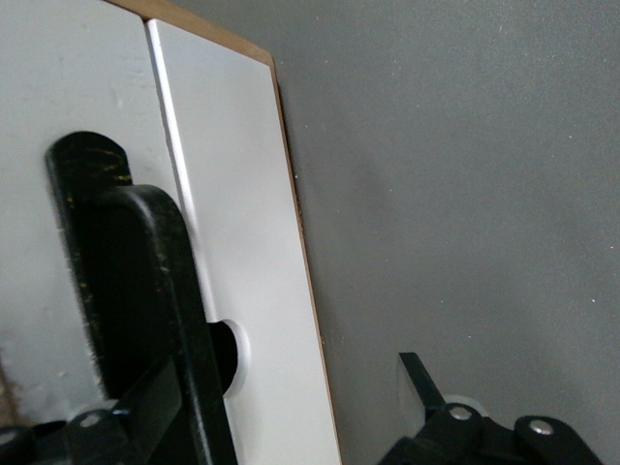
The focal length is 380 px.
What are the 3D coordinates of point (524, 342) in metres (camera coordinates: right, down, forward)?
(0.134, 0.067, 0.235)

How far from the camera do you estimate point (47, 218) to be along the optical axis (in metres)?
0.119

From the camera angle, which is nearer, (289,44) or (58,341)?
(58,341)

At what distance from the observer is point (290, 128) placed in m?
0.272

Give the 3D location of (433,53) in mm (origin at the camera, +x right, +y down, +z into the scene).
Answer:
(73, -110, 225)

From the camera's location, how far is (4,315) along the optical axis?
106mm

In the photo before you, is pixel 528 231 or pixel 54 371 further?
pixel 528 231

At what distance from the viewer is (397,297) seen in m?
0.263

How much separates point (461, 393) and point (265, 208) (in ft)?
0.605

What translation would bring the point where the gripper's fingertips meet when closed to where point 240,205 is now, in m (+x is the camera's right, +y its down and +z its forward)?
(-0.030, -0.079, 0.043)

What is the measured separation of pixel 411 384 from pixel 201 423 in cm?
7.4

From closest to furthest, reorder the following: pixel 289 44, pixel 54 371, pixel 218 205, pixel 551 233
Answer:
pixel 54 371 < pixel 218 205 < pixel 551 233 < pixel 289 44

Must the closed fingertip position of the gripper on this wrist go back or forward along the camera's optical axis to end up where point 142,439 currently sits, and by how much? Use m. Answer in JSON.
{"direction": "back", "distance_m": 0.045}

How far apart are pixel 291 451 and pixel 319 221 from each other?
0.151m

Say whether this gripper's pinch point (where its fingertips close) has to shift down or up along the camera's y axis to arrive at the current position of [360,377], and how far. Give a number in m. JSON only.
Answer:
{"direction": "down", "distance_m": 0.046}

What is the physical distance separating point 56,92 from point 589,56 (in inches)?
9.70

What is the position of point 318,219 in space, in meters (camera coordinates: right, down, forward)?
(0.004, -0.013, 0.276)

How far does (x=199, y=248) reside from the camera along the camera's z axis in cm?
17.3

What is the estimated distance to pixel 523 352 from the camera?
237mm

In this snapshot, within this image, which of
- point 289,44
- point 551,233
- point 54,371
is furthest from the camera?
point 289,44

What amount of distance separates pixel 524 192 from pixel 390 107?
0.316 feet

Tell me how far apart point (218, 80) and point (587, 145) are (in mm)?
205

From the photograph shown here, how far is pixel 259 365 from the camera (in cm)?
20.4

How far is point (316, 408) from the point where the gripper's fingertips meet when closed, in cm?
11.7

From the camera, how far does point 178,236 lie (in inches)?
4.96

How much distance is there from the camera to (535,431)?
9.5 centimetres

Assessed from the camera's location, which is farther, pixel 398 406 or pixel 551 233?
pixel 398 406
